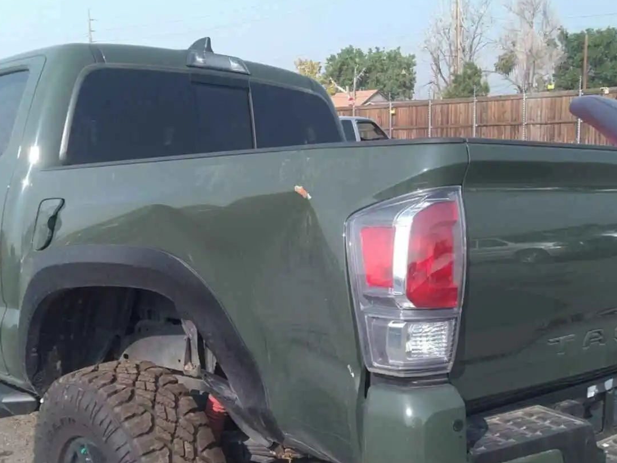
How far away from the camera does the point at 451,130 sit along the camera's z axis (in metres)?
28.7

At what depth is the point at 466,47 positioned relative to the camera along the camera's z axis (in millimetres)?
47576

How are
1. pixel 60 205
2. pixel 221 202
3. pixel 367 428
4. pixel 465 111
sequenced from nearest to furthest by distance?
pixel 367 428 < pixel 221 202 < pixel 60 205 < pixel 465 111

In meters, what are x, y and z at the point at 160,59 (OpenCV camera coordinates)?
(-0.65, -0.75, 3.60)

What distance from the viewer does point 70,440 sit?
2678 millimetres

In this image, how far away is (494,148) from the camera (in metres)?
2.11

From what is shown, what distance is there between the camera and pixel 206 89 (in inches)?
147

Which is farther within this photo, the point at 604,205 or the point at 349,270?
the point at 604,205

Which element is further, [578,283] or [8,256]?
[8,256]

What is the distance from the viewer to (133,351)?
308 cm

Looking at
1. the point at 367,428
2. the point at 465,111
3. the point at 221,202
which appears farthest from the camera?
the point at 465,111

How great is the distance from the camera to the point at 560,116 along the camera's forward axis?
26043 millimetres

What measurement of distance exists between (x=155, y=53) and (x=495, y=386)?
2.19 metres

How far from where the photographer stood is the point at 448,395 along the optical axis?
78.8 inches

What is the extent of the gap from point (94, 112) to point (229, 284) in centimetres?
132

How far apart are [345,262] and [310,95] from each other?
2.40 metres

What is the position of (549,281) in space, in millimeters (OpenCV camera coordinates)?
(670, 140, 2272)

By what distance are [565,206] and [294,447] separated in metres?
1.04

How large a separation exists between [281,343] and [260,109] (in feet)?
6.26

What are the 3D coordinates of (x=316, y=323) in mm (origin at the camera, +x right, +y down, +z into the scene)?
(21, 244, 2133)

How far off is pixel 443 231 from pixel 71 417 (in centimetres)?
141

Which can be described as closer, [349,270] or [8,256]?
[349,270]

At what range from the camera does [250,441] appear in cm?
255
